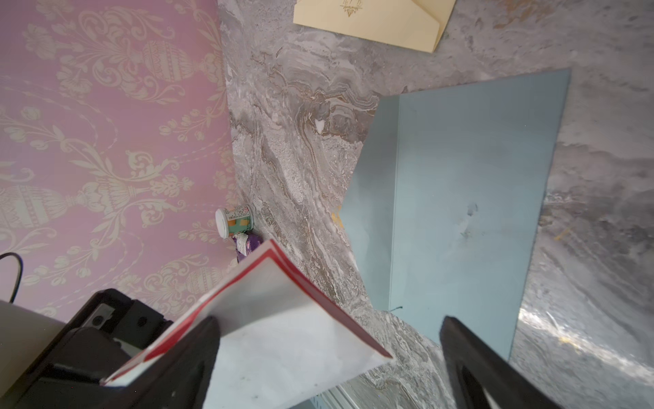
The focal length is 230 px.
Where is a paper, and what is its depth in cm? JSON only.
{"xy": [441, 208], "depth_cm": 20.3}
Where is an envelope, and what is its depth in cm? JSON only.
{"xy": [403, 23], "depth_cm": 19.8}
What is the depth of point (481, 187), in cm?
17.6
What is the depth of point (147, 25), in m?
0.505
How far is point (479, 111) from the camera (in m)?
0.169
